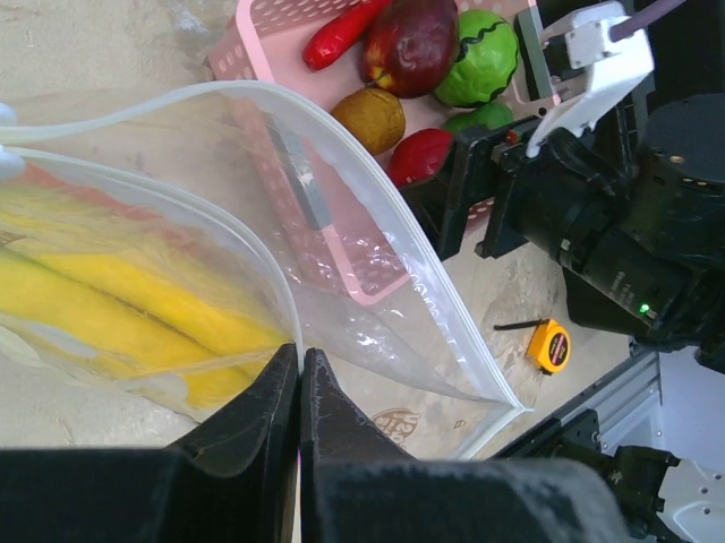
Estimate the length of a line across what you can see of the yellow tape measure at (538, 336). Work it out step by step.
Physical size: about 4.9 cm
Edges: (526, 350), (554, 320)
Size in pixels = sqrt((554 - 526)^2 + (350 - 320)^2) = 41 px
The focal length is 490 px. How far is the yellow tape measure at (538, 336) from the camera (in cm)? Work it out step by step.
Depth = focal length * physical size / size in pixels = 490 * 4.9 / 41 = 58.6 cm
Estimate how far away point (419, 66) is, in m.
0.38
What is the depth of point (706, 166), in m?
0.20
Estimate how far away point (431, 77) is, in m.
0.39
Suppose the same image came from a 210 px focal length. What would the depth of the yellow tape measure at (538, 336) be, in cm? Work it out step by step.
Depth = focal length * physical size / size in pixels = 210 * 4.9 / 41 = 25.1 cm
